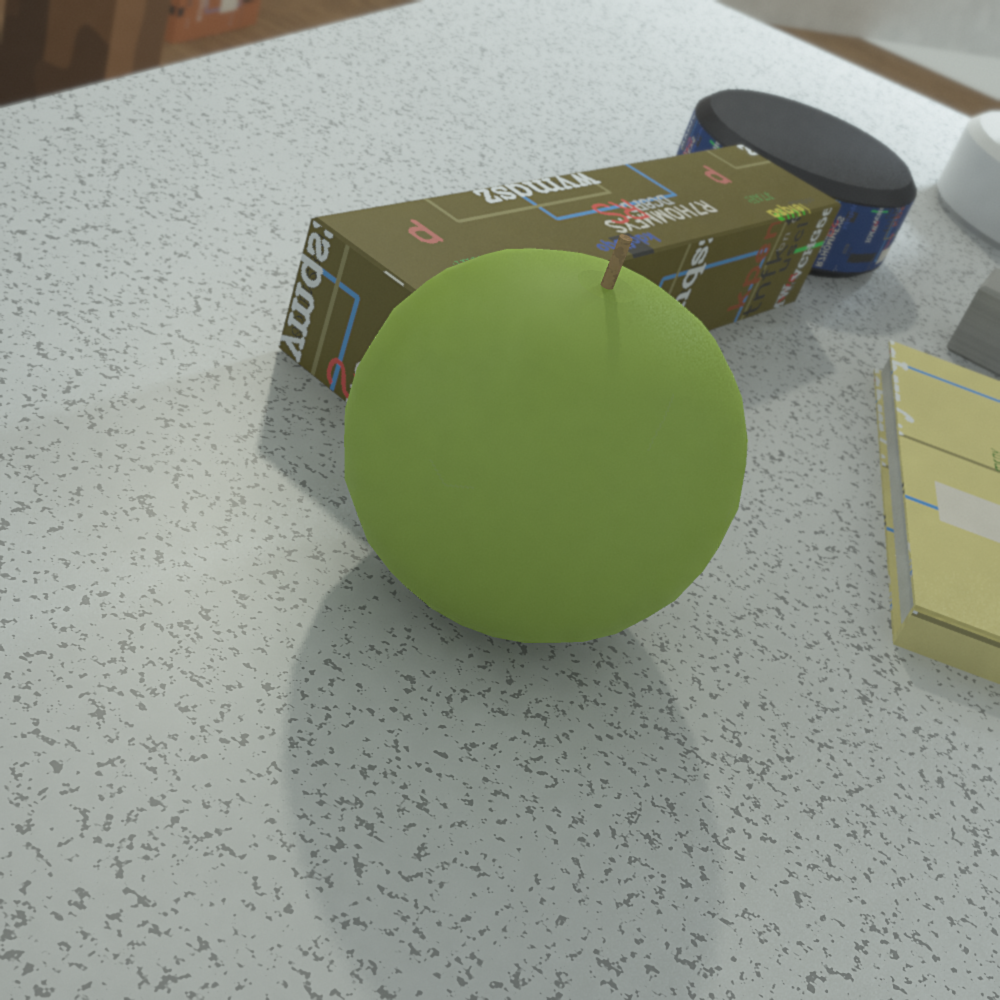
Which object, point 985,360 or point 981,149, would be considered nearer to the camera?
point 985,360

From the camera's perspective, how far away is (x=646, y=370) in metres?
0.255

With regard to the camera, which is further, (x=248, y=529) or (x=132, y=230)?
(x=132, y=230)

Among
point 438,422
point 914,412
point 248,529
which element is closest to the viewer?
point 438,422

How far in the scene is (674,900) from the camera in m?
0.251

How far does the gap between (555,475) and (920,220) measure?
1.295ft

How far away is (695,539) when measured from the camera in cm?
26.4

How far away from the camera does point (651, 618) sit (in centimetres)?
31.5

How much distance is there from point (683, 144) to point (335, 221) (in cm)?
21.6

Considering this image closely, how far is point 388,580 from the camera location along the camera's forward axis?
0.977ft

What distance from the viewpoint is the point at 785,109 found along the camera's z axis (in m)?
0.533

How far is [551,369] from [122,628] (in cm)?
9.1

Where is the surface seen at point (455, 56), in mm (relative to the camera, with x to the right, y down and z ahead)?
(-18, -177, 577)

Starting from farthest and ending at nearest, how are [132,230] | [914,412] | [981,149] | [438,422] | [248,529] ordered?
[981,149], [914,412], [132,230], [248,529], [438,422]

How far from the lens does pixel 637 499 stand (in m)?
0.252

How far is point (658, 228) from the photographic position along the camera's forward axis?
39.5 cm

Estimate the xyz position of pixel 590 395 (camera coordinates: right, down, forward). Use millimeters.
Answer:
(16, -18, 249)

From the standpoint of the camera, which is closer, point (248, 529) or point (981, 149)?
point (248, 529)

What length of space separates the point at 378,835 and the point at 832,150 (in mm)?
350

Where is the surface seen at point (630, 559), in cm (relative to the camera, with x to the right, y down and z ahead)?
(2.3, 1.1, 25.7)

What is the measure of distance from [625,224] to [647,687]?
147 millimetres

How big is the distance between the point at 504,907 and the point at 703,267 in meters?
0.225

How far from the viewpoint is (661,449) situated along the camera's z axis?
0.828 ft
